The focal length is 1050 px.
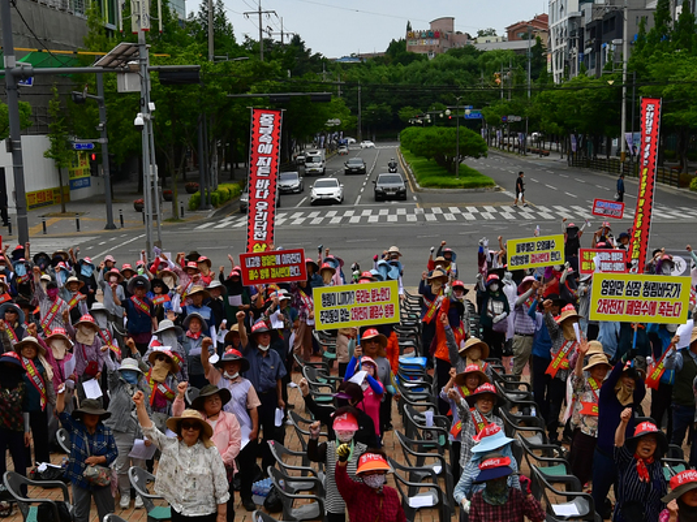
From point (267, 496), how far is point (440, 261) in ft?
26.5

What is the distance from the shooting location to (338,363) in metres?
15.3

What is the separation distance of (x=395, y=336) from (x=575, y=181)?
57.3 metres

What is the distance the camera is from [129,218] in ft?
166

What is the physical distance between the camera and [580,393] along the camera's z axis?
1028 cm

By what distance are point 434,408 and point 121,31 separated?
56.6 m

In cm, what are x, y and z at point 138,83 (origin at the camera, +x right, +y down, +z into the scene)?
(-535, -448, 2696)

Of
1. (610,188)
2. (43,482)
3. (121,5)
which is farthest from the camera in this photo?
(121,5)

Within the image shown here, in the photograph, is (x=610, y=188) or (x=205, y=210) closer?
(x=205, y=210)

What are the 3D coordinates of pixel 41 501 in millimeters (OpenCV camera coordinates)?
(-2836, 2225, 9471)

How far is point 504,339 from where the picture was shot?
16.0 metres

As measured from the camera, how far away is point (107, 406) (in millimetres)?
10694

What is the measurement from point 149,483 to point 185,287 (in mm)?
6981

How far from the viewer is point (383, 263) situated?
17.8 m

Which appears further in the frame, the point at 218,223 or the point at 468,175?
the point at 468,175

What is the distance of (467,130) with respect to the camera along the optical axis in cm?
8055

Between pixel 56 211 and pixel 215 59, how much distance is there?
12.9 metres

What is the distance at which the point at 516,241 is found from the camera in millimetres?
16433

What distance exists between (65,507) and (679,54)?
59.4m

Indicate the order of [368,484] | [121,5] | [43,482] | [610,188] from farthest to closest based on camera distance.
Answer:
[121,5] > [610,188] > [43,482] > [368,484]

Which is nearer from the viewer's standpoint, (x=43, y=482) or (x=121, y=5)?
(x=43, y=482)

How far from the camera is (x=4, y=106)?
4706cm

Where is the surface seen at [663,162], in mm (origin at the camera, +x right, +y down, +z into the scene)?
(22023, -6822, 74153)
